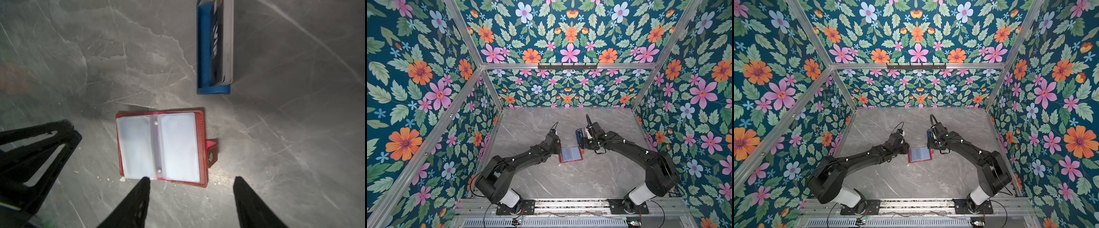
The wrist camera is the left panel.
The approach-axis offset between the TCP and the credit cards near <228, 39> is 62 millimeters.
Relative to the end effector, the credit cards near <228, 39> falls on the right.
